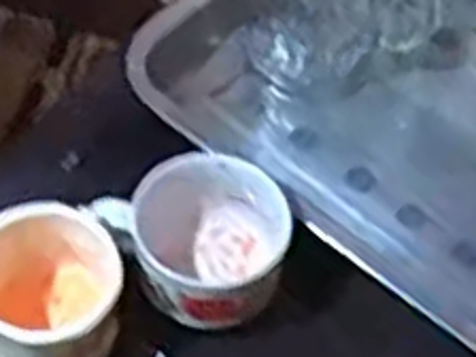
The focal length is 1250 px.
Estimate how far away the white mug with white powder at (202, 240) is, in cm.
68.5
